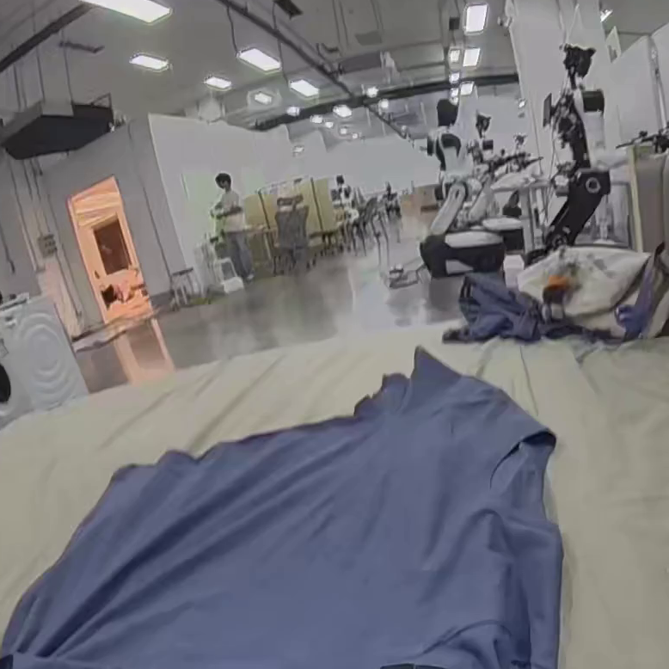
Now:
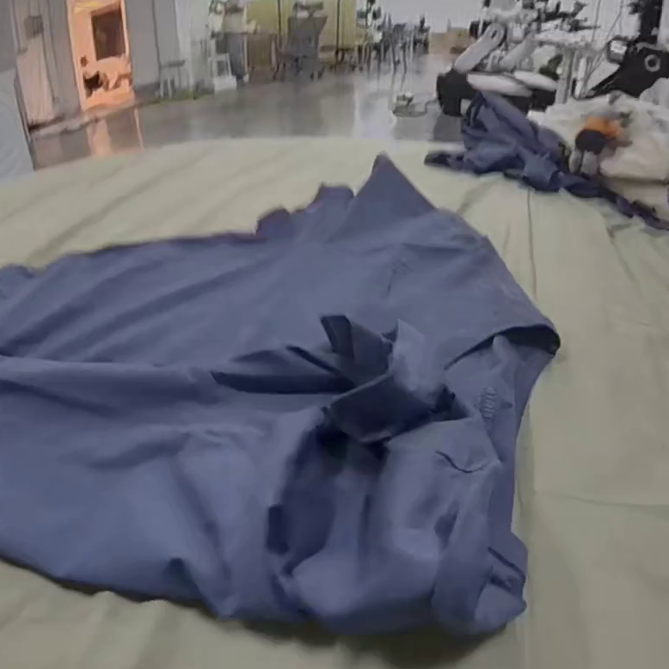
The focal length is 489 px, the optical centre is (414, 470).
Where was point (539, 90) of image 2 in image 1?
[508, 232]
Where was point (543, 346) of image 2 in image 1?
[548, 442]
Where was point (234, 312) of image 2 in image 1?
[364, 463]
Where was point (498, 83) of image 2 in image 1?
[472, 238]
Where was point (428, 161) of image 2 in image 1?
[445, 340]
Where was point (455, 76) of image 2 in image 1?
[435, 241]
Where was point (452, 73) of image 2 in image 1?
[431, 238]
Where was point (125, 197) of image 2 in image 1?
[235, 401]
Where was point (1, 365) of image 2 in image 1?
[220, 509]
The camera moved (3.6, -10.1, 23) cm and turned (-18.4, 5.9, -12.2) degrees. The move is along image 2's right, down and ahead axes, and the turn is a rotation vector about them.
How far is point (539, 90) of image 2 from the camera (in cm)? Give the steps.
Match in image 1: (508, 232)
Lens distortion: too large to triangulate
Depth ≈ 332.4 cm
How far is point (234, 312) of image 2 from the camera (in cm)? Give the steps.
Match in image 1: (364, 463)
Lens distortion: too large to triangulate
Depth ≈ 34.5 cm
